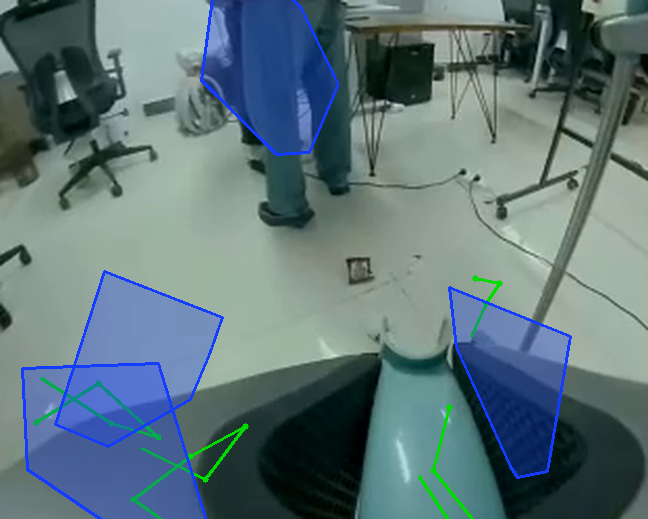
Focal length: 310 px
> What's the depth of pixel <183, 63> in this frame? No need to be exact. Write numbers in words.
one hundred ninety-seven centimetres
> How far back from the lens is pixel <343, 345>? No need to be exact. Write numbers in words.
ninety-five centimetres
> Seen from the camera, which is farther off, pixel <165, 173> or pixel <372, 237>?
pixel <165, 173>
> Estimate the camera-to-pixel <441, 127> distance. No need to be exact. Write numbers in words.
one hundred eighty-five centimetres
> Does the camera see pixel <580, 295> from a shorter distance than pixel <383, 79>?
yes
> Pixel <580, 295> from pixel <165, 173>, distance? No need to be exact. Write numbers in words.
two hundred sixteen centimetres
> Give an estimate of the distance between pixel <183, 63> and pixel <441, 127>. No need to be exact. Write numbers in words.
one hundred eighty-nine centimetres
